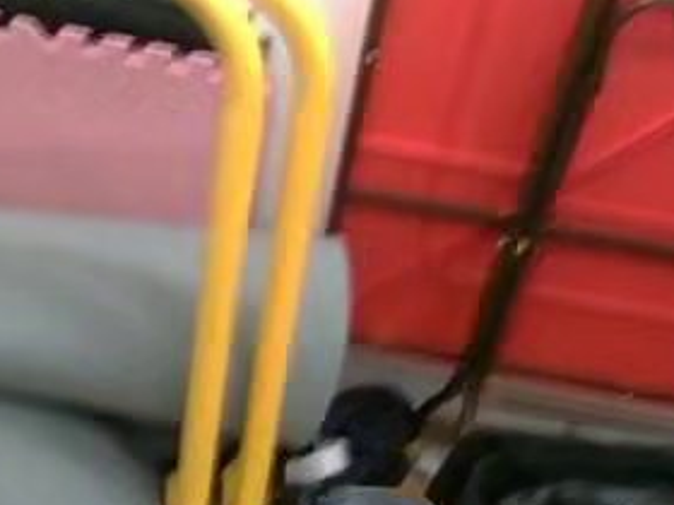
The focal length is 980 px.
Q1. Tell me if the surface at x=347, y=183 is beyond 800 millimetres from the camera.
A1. Yes

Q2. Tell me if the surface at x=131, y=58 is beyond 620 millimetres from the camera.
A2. Yes

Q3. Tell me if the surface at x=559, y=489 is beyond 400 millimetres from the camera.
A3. Yes

